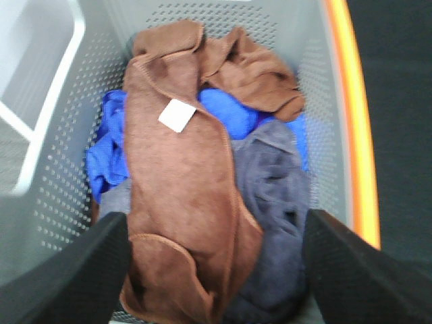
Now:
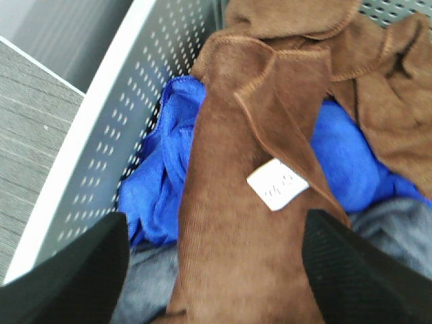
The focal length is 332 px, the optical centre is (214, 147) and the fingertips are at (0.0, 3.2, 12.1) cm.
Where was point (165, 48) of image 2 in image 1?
[95, 75]
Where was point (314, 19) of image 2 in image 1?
[180, 40]
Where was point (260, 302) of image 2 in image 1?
[185, 183]
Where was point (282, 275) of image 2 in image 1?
[195, 166]
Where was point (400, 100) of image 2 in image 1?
[243, 70]
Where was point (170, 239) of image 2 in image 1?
[125, 178]
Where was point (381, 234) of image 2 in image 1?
[256, 142]
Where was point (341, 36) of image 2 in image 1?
[204, 51]
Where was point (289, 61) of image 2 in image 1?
[170, 61]
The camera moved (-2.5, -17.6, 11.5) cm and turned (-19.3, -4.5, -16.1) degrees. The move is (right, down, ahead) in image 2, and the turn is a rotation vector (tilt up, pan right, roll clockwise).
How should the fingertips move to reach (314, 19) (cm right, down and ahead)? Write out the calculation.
Match in image 1: (180, 40)
Lens distortion: small
With the camera's turn undone = (180, 40) rotated by (19.3, 4.5, 16.1) degrees = (257, -106)
Shift in y = -106 - 19 = -125 px
Pixels from centre = -106 - 147 = -253 px
Depth = (focal length · move down - pixels from centre · move ahead) / shift = (332 · (-17.6) - (-253) · 11.5) / (-125) = (-5843.2 - (-2909.5)) / (-125) = -2933.7 / (-125) = 23.5 cm
Right of the camera = (x - centre x) · depth / focal length = (314 - 214) · 23.5 / 332 = 7.1 cm
Down from the camera = (y - centre y) · depth / focal length = (19 - 147) · 23.5 / 332 = -9.1 cm
Offset = (right, down, depth) - fingertips = (7.1, -9.1, 23.5) - (0.0, 3.2, 12.1) = (7.1, -12.3, 11.4) cm
Between the fingers? no
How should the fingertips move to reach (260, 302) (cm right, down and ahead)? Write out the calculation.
Match in image 1: (185, 183)
Lens distortion: small
With the camera's turn undone = (185, 183) rotated by (19.3, 4.5, 16.1) degrees = (218, 65)
Shift in y = 65 - 302 = -237 px
Pixels from centre = 65 - 147 = -82 px
Depth = (focal length · move down - pixels from centre · move ahead) / shift = (332 · (-17.6) - (-82) · 11.5) / (-237) = (-5843.2 - (-943)) / (-237) = -4900.2 / (-237) = 20.7 cm
Right of the camera = (x - centre x) · depth / focal length = (260 - 214) · 20.7 / 332 = 2.9 cm
Down from the camera = (y - centre y) · depth / focal length = (302 - 147) · 20.7 / 332 = 9.7 cm
Offset = (right, down, depth) - fingertips = (2.9, 9.7, 20.7) - (0.0, 3.2, 12.1) = (2.9, 6.5, 8.6) cm
Between the fingers? no
